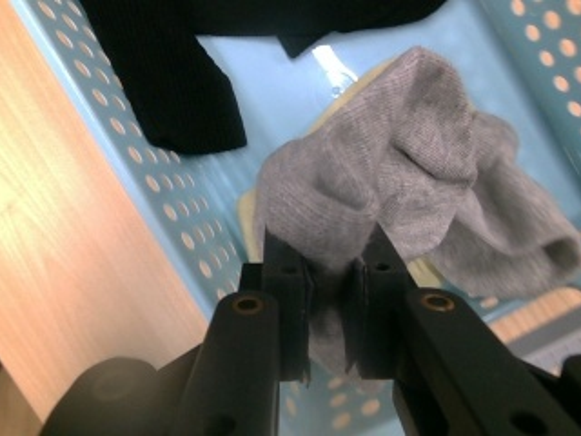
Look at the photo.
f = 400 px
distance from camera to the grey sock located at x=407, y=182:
129 mm
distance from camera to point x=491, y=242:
171 mm
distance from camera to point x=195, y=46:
223 mm
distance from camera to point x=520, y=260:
176 mm
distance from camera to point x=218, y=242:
210 mm
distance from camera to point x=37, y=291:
259 mm
